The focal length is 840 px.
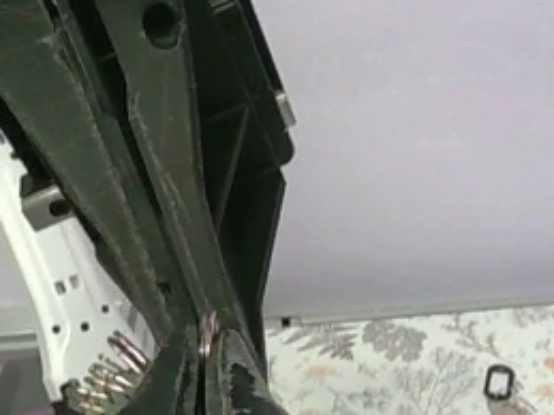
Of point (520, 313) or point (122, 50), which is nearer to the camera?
point (122, 50)

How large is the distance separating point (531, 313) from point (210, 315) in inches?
27.44

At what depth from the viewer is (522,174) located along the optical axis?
2.735 feet

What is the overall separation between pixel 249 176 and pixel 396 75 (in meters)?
0.581

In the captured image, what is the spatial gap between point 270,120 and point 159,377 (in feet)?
0.383

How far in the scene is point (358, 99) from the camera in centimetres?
78.9

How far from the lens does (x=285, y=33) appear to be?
756mm

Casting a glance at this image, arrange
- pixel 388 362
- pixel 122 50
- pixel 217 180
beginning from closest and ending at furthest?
pixel 122 50, pixel 217 180, pixel 388 362

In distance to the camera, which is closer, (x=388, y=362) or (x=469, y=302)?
(x=388, y=362)

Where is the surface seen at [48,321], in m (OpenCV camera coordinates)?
(-0.143, 0.071, 0.510)

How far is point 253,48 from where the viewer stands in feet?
0.695

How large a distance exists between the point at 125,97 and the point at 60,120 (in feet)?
0.047

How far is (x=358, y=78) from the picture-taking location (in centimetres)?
77.9

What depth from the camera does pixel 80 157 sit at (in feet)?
0.565

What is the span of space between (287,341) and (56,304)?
331 mm

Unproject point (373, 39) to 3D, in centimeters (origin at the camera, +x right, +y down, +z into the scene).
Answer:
(8.4, -14.9, 76.2)

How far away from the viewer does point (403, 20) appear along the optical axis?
0.755m

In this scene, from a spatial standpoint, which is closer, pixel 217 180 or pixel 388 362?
pixel 217 180

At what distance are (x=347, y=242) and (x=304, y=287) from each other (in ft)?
0.226

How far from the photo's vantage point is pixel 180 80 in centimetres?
17.2

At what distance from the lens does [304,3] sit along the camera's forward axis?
744 millimetres

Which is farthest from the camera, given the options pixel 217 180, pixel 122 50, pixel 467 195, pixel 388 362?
pixel 467 195

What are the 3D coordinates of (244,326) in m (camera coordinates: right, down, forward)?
(-0.007, 0.024, 0.172)
